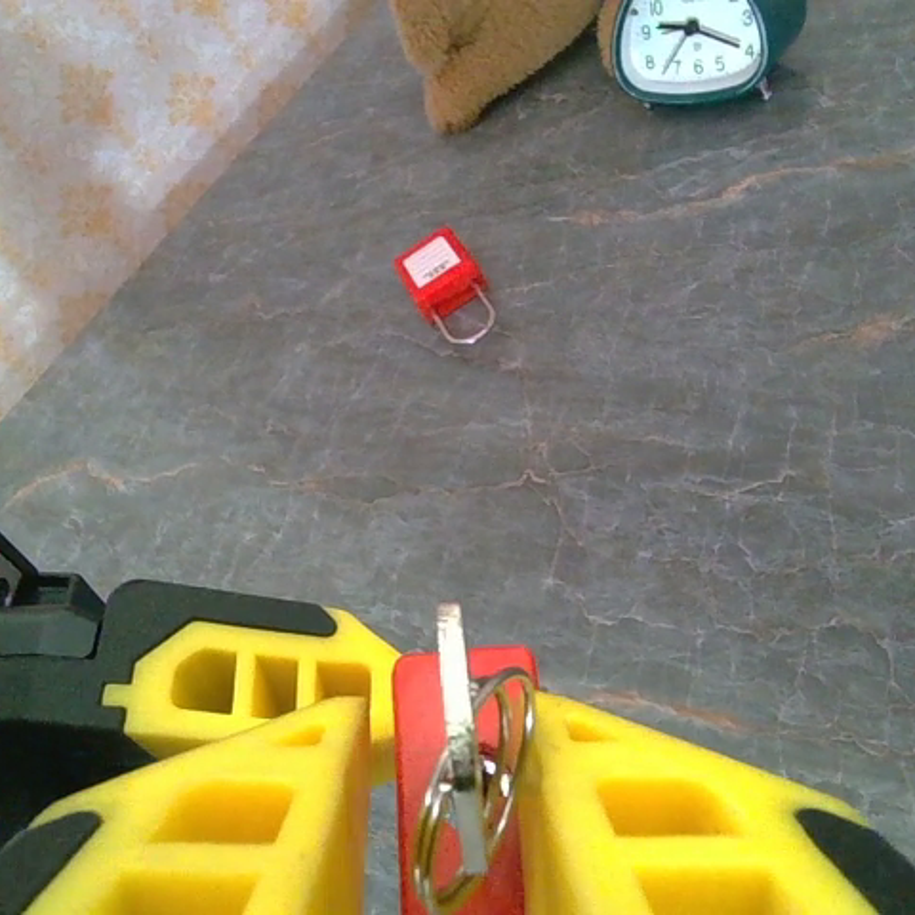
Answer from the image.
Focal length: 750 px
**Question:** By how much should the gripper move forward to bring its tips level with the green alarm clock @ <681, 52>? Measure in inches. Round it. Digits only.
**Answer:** 15

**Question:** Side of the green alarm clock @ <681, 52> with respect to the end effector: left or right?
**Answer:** right

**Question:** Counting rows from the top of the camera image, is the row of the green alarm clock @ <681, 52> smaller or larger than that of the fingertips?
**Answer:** smaller

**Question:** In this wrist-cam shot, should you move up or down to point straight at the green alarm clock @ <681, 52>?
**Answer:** up

